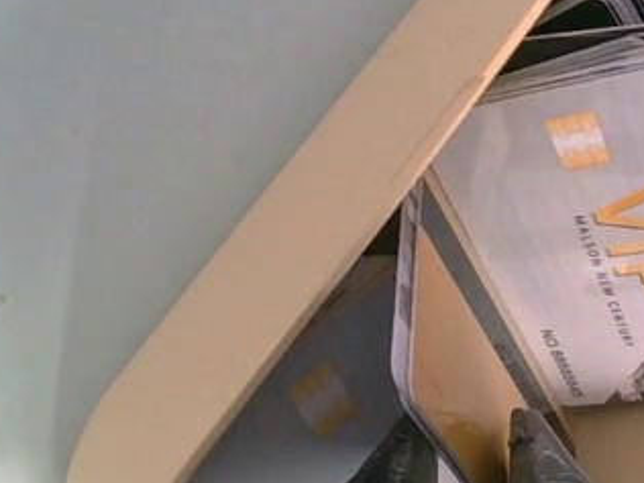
the spot at (636, 349) or the spot at (571, 147) nearer camera	The spot at (571, 147).
range the spot at (473, 19) to the spot at (510, 265)	4.5 cm.
the spot at (473, 19) distance from lens	14.5 cm.
real distance the spot at (251, 341) to the spot at (636, 349)	8.7 cm.
